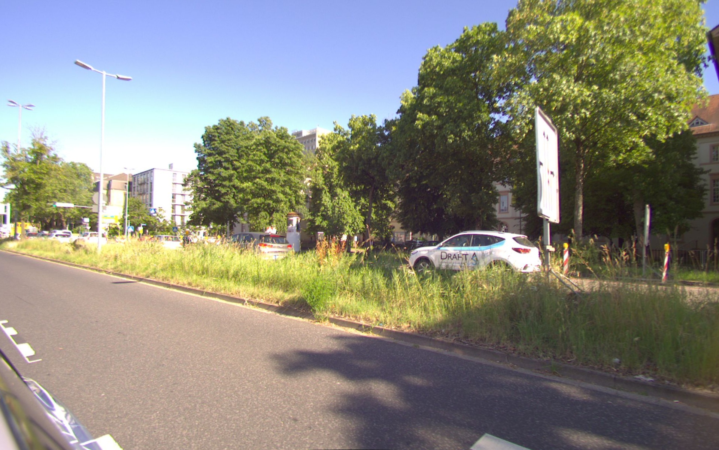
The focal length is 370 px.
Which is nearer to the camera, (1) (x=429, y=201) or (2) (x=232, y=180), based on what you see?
(1) (x=429, y=201)

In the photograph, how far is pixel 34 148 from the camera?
1360 inches

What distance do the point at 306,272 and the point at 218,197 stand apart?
137 feet

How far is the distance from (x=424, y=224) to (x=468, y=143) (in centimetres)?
1243

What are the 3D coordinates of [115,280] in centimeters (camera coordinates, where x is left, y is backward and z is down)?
(781, -1224, 181)

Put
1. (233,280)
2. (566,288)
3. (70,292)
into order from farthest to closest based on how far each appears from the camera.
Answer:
(70,292)
(233,280)
(566,288)

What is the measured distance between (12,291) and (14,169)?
32455mm

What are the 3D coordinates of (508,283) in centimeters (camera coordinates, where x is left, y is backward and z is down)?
(-238, -574, 89)

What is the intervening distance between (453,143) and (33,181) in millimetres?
35215

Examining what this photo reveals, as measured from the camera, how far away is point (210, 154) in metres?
47.3

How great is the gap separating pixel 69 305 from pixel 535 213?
1489 inches

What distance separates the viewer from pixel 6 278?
1326 cm

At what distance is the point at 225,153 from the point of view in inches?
1819

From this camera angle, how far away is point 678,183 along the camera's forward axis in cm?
2193

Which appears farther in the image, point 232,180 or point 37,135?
point 232,180

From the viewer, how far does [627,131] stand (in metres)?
17.7

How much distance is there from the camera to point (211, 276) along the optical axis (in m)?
9.82

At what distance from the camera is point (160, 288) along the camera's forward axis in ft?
33.9

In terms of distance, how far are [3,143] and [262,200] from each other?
23.8 metres

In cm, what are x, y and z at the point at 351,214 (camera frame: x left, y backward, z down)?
(45, -5845, -136)

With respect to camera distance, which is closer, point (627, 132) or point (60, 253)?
point (627, 132)

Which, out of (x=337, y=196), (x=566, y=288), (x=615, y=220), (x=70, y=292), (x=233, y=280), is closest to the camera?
(x=566, y=288)

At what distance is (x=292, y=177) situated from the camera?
129 feet
